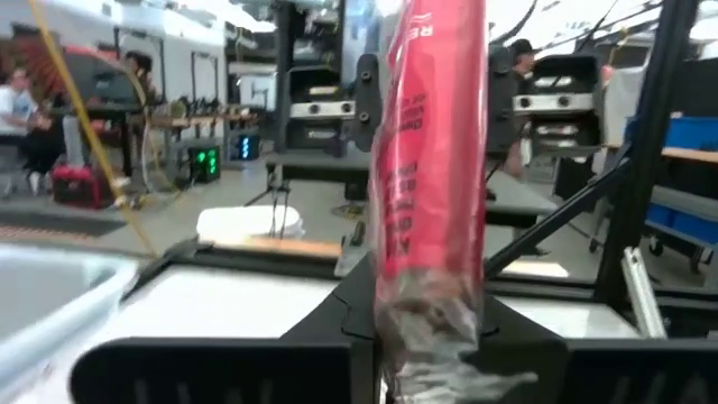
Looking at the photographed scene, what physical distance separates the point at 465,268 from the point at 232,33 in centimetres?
593.5

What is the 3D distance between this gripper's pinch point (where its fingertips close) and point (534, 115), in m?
0.148

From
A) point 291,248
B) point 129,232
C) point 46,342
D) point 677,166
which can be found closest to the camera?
point 46,342

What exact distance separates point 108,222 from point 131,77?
1.919 m

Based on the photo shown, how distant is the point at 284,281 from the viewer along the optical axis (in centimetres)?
59.9

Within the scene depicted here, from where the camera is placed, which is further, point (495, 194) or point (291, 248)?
point (495, 194)

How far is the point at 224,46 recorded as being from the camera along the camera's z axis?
5176mm

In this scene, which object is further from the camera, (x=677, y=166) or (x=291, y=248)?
(x=677, y=166)

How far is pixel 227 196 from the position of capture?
435.6 cm

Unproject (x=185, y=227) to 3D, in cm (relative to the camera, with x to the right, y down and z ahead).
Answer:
(-159.8, 19.5, 328.0)

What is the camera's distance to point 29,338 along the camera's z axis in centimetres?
19.7

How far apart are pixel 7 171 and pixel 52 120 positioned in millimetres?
668

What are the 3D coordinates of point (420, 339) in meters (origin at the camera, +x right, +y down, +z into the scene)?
(0.010, 0.023, 0.062)

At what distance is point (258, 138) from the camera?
229.04 inches

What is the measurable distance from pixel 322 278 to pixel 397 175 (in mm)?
557

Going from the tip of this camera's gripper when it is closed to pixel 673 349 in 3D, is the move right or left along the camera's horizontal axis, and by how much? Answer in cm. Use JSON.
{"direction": "right", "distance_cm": 2.0}

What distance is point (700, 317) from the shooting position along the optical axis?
56.8cm

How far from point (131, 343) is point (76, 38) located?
5.918 m

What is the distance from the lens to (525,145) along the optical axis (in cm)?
20.9

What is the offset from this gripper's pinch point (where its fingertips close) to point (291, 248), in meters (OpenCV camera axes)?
(-0.147, 0.064, 0.596)

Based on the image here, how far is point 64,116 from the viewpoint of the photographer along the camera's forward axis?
3.817 metres

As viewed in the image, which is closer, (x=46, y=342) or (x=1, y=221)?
(x=46, y=342)

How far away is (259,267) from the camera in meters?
0.617

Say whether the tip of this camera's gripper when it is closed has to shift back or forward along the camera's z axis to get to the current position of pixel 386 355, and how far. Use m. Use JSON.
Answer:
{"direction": "back", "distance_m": 0.045}

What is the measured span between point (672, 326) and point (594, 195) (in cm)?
25.6

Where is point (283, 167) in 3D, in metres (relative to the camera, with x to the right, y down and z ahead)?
(-0.215, -0.104, 0.997)

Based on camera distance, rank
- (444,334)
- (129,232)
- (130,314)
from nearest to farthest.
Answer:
(444,334) < (130,314) < (129,232)
